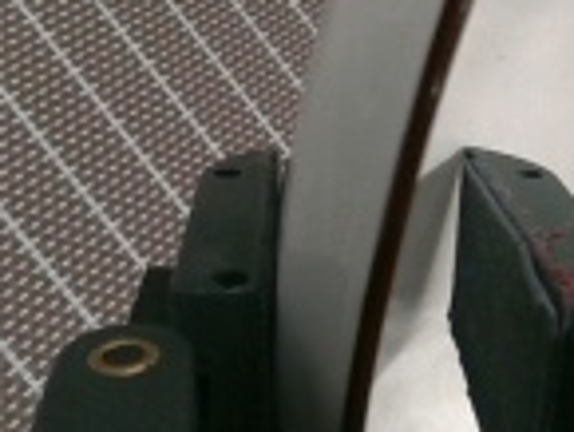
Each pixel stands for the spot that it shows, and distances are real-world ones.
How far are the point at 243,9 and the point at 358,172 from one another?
0.347 ft

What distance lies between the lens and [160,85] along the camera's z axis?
0.498 ft

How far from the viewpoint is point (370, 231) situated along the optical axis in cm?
6.8

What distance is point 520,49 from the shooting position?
13.1cm

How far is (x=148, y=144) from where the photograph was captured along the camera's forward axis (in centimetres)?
14.7

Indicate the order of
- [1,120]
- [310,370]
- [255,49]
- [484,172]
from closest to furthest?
[310,370], [484,172], [1,120], [255,49]

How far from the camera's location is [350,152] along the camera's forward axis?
6.9 centimetres

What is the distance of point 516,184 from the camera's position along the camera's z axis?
0.319ft

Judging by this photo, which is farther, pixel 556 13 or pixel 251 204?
pixel 556 13

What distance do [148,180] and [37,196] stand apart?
0.02m

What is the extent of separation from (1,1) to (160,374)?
3.70 inches

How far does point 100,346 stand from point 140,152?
77 mm

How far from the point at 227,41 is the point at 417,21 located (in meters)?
0.10

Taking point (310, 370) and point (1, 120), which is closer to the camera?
point (310, 370)

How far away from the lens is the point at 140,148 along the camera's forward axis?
14.6cm

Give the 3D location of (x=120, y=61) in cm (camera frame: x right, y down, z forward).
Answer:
(-2.9, -2.7, 14.9)

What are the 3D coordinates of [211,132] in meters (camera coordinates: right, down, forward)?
(-0.013, -0.015, 0.154)

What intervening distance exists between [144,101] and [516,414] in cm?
9.2

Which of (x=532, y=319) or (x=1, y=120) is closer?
(x=532, y=319)

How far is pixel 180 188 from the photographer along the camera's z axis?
0.15 m

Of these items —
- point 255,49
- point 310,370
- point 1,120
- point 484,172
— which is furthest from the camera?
point 255,49

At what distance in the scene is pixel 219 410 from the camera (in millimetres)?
78

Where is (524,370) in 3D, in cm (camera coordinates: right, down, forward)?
(2.1, 1.4, 7.8)
